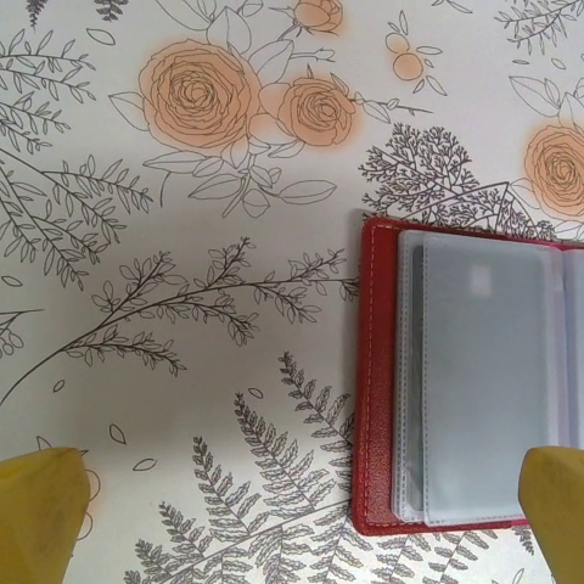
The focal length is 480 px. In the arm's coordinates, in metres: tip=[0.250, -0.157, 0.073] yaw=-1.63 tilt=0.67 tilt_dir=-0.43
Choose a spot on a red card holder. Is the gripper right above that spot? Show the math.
Red card holder: at (374, 517)
Where the gripper would land: (268, 430)
Offset right in the picture ≈ 0.033 m
Offset up in the picture ≈ -0.028 m
Picture right, in the arm's axes = (cos(yaw), sin(yaw)) = (cos(-1.63), sin(-1.63)) = (-0.059, -0.998)
Picture up, in the arm's axes = (-sin(yaw), cos(yaw)) = (0.998, -0.059)
Move = offset right × picture right + offset up × picture up = 0.033 × (-0.059, -0.998) + (-0.028) × (0.998, -0.059) = (-0.030, -0.031) m
New position = tip + move = (0.250, -0.157) + (-0.030, -0.031) = (0.220, -0.188) m
Length of the move = √((-0.030)² + (-0.031)²) = 0.043 m
Lined up (within 0.02 m)? 0.043 ≥ 0.02, so no
